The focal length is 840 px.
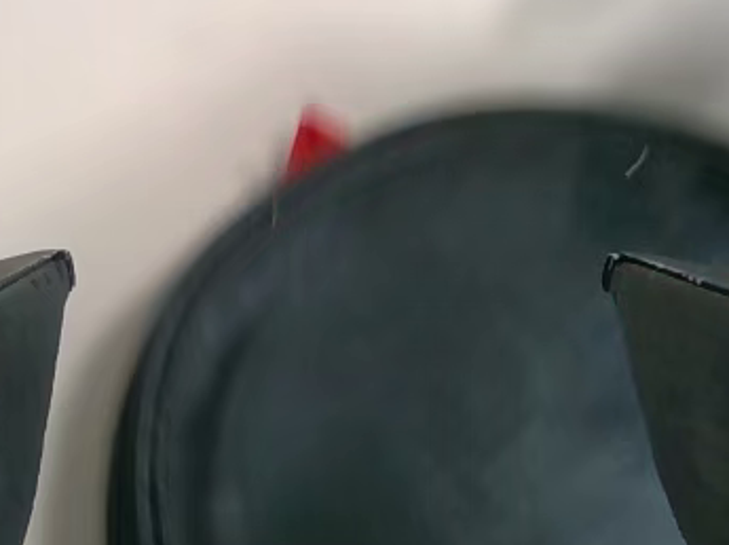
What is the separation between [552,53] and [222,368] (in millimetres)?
138

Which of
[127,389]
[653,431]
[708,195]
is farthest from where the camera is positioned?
[708,195]

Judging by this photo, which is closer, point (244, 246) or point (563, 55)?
point (244, 246)

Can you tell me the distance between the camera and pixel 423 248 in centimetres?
16.9

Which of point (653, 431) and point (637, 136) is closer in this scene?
point (653, 431)

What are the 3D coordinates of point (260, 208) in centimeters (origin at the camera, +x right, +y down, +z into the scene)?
(-2.1, -1.3, 16.4)

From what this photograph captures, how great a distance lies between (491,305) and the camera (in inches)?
6.46

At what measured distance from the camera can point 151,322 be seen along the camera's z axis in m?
0.146

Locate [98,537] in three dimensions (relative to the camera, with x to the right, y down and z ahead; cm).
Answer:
(-3.9, 3.9, 12.1)

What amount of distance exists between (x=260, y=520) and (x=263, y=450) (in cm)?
1.2

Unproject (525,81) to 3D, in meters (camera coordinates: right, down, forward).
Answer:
(0.041, -0.050, 0.218)

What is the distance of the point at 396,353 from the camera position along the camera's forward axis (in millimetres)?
153

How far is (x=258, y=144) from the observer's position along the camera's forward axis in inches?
7.23

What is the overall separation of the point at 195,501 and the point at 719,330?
0.077 metres

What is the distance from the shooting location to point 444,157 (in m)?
0.186

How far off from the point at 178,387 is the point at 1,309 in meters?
0.062

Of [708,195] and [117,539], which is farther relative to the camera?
[708,195]

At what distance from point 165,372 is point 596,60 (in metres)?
0.152

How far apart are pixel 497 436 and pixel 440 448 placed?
10 millimetres

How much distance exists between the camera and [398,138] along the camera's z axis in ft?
0.606

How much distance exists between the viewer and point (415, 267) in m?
0.166

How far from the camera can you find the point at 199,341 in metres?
0.142

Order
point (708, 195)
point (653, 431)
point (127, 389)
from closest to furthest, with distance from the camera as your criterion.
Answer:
point (653, 431), point (127, 389), point (708, 195)
